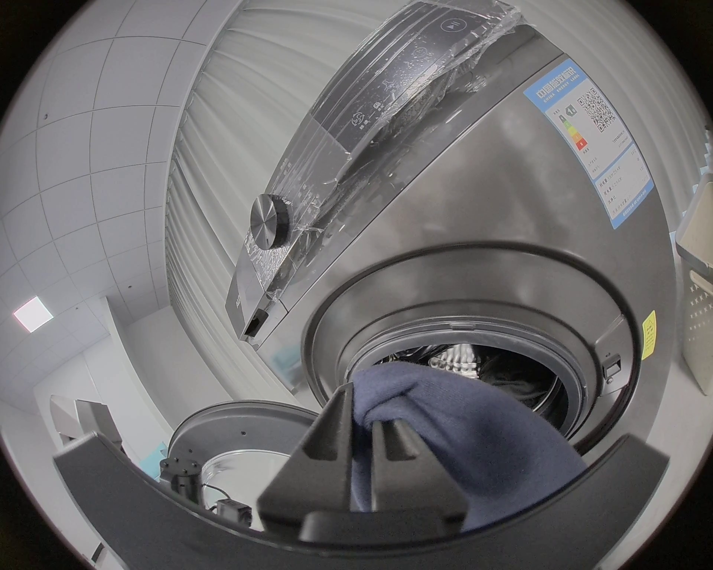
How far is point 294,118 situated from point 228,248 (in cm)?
90.4

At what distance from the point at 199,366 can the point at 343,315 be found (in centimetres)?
426.3

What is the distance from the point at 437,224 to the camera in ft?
0.414

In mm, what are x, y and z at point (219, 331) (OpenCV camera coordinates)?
(-1498, 513, 1790)

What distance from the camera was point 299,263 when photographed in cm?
19.7

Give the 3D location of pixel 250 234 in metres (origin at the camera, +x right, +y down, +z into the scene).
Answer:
(-0.141, -0.066, 0.232)

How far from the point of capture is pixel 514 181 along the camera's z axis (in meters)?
0.092

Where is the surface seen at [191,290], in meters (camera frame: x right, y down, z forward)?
(-1.994, 0.075, 1.876)

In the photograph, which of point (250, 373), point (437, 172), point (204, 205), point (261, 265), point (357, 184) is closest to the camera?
point (437, 172)

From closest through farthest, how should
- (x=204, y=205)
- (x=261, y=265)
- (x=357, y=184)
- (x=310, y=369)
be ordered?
(x=357, y=184)
(x=261, y=265)
(x=310, y=369)
(x=204, y=205)

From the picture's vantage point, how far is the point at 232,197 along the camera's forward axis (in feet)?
3.178

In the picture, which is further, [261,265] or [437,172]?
[261,265]

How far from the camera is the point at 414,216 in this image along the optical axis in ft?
0.430

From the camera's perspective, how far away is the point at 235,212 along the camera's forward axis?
0.991 m

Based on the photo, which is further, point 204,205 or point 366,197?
point 204,205

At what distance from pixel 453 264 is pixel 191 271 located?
243.5 centimetres

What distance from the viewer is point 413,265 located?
152 millimetres

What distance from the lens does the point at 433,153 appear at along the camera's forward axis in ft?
0.351

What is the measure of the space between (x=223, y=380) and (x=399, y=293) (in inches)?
149.52

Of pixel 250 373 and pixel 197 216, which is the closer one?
pixel 197 216

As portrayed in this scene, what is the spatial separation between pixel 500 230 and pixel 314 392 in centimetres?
35.6

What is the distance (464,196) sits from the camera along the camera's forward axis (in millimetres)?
110

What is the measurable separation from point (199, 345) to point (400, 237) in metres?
3.938
